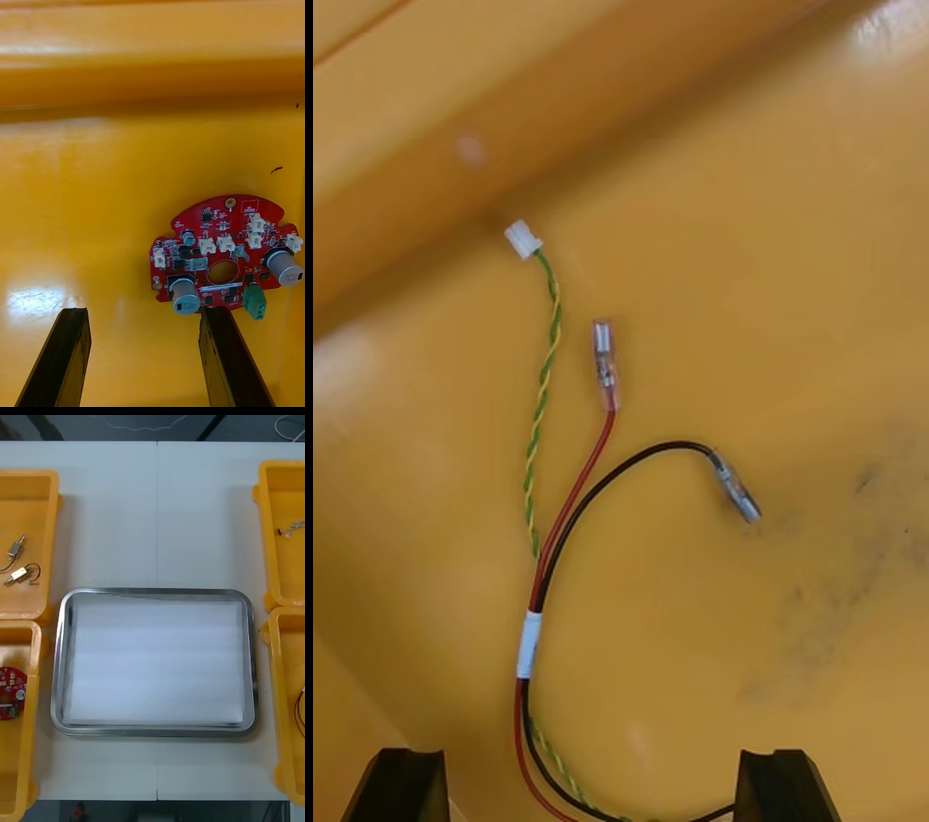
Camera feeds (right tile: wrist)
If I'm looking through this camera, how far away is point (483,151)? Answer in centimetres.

11.9 cm

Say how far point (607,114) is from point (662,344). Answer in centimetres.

5.5 cm

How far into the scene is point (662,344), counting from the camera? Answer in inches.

6.6 in

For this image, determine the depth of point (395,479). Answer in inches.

6.8 in

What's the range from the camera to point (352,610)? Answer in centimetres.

18.3 cm

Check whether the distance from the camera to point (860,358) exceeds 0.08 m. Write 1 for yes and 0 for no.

1

